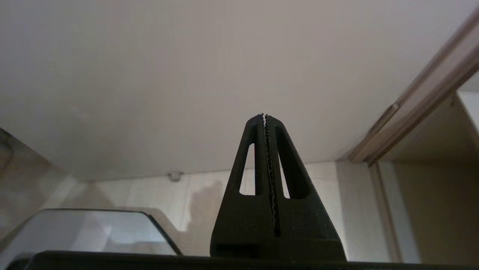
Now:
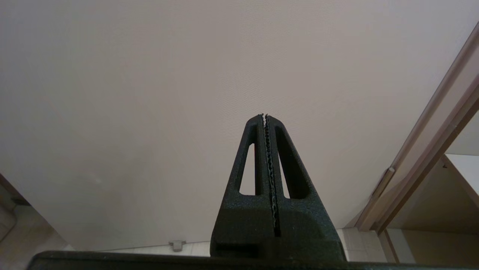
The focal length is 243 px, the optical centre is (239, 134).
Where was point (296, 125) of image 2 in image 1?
[299, 58]
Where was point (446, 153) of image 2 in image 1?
[458, 90]
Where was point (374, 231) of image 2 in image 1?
[366, 163]
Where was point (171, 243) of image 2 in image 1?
[169, 174]
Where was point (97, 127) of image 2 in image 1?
[65, 60]
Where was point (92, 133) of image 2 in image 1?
[61, 67]
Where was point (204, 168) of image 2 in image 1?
[195, 105]
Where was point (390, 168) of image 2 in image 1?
[394, 104]
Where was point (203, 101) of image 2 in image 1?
[188, 28]
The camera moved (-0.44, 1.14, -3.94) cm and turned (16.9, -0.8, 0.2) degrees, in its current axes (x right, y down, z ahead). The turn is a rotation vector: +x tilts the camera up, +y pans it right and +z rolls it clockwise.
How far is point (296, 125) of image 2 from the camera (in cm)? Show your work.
Match in image 1: (299, 58)
Lens distortion: small
With the camera's turn undone = (299, 58) rotated by (-16.9, 0.8, -0.2) degrees = (300, 132)
Shift in y = 132 - 125 = 7 px, too small to triangulate
Depth ~ 41.4 cm
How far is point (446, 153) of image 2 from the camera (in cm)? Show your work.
Match in image 1: (458, 90)
Lens distortion: small
With the camera's turn undone = (458, 90) rotated by (-16.9, 0.8, -0.2) degrees = (462, 161)
Shift in x = 462 - 446 = 16 px
Pixels from centre = 462 - 239 = 223 px
Depth = (focal length * move right - pixels from centre * move ahead) / shift = (243 * (-0.44) - 223 * (-3.94)) / 16 = (-106.92 - (-878.62)) / 16 = 771.7 / 16 = 48.2 cm
